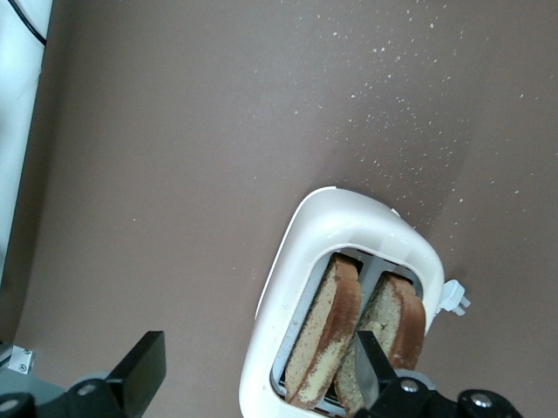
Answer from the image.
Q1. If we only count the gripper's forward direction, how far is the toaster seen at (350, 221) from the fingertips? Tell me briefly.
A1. Close to 9.5 cm.

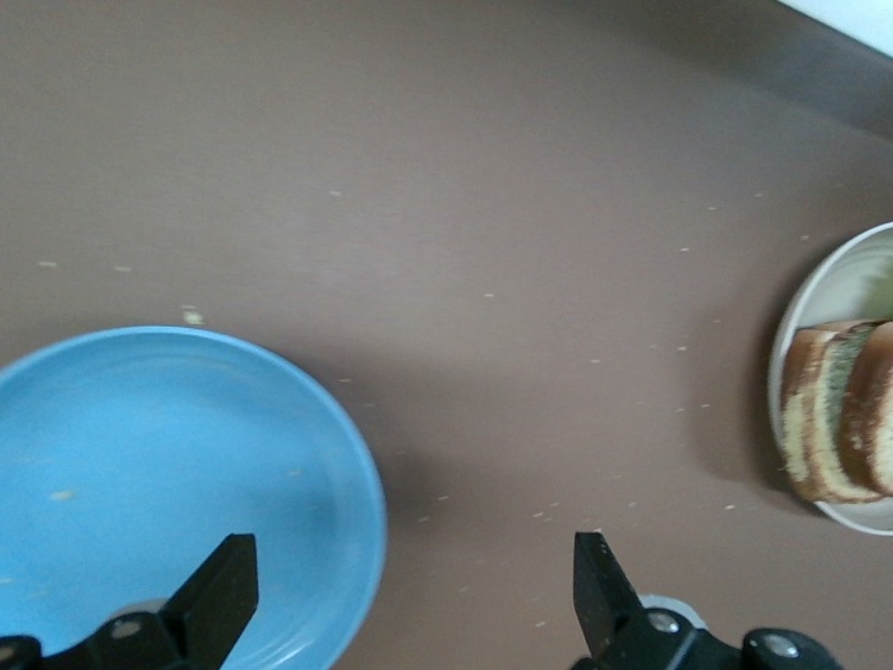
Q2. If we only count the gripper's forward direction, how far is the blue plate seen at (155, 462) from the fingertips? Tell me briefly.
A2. Close to 9.4 cm.

